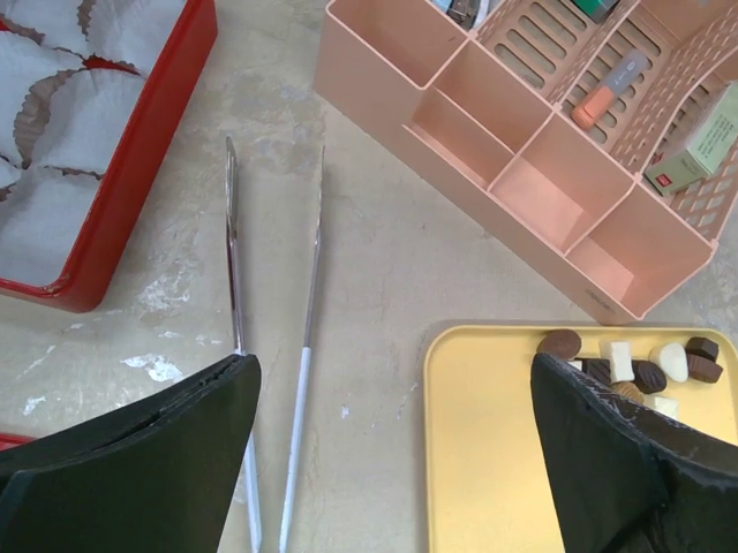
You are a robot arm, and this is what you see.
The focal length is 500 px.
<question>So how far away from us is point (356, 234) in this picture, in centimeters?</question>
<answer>Approximately 38.9 centimeters.</answer>
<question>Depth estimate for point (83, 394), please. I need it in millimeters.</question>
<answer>Approximately 328 millimeters.</answer>
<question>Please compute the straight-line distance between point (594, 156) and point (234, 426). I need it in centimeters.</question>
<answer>Approximately 32.5 centimeters.</answer>
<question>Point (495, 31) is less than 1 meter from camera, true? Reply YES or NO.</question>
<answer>YES.</answer>
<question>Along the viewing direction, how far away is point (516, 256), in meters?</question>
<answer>Approximately 0.412 meters.</answer>
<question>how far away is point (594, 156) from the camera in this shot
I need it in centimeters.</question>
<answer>Approximately 35.2 centimeters.</answer>
